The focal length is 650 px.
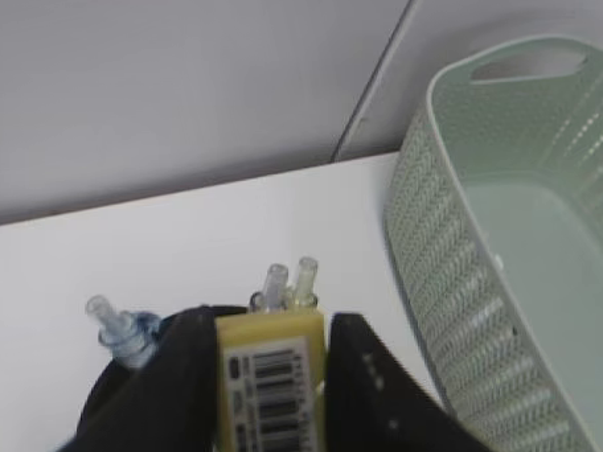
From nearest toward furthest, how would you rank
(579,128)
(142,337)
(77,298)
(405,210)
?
(142,337)
(77,298)
(405,210)
(579,128)

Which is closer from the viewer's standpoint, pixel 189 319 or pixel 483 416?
pixel 189 319

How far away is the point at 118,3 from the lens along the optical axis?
0.217m

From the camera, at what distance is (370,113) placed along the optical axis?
35.2cm

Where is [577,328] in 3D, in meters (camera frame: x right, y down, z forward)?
(0.142, 0.052, 0.355)

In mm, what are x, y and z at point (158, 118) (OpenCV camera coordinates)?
(-64, -48, 287)

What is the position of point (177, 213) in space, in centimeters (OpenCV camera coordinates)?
(-6.3, -0.6, 32.7)

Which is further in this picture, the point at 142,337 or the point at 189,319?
the point at 142,337

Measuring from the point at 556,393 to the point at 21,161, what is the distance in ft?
0.750

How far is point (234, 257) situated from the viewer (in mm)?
324

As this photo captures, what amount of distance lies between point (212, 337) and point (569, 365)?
0.284 meters

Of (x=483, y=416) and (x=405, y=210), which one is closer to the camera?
(x=483, y=416)

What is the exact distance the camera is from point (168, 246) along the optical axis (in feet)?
1.039

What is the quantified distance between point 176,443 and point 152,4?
18.2cm

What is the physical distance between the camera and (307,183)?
0.359 metres

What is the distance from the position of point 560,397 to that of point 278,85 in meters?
0.171

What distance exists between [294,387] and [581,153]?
1.037 feet

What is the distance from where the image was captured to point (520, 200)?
38.9 centimetres

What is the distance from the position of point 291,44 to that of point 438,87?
0.231 ft

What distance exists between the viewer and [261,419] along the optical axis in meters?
0.108

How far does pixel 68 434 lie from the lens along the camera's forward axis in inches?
10.43

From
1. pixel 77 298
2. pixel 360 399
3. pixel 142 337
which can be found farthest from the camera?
pixel 77 298

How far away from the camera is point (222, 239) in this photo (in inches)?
12.87
